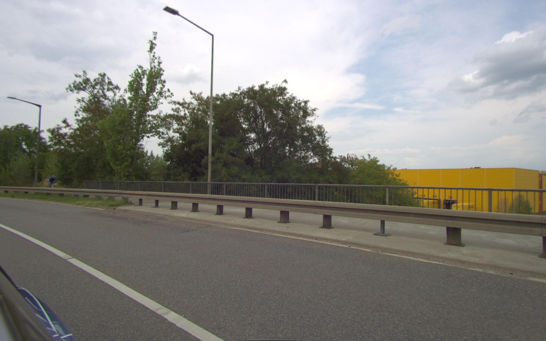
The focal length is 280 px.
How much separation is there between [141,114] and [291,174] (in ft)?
38.6

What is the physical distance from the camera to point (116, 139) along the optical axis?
19.2 metres

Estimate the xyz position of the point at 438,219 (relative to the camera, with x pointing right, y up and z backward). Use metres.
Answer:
(3.03, -0.87, -5.07)

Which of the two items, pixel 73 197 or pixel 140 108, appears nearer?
pixel 73 197

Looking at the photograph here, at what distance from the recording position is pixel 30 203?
1467cm

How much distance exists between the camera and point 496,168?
76.0 meters

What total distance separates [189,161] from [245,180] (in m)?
7.75

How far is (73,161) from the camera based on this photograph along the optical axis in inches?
987

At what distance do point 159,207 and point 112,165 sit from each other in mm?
11826

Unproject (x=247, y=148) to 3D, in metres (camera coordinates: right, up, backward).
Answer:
(-1.44, 1.42, -19.52)

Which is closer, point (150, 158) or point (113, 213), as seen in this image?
point (113, 213)

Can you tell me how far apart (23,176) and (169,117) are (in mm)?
26508

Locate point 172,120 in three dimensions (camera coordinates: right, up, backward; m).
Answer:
(-8.17, 4.07, -24.18)

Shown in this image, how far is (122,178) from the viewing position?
20.0m

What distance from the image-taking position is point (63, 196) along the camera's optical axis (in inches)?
636

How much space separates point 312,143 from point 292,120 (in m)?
5.99

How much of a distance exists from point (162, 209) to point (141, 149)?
1092 cm

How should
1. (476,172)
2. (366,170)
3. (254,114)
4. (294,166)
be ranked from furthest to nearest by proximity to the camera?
(476,172) > (366,170) > (254,114) > (294,166)

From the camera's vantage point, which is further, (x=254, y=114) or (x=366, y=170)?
(x=366, y=170)

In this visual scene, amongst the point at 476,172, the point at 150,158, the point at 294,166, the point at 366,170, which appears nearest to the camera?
the point at 294,166

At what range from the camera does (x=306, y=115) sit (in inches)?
824

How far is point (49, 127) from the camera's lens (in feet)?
68.0

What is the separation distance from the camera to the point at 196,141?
60.8ft
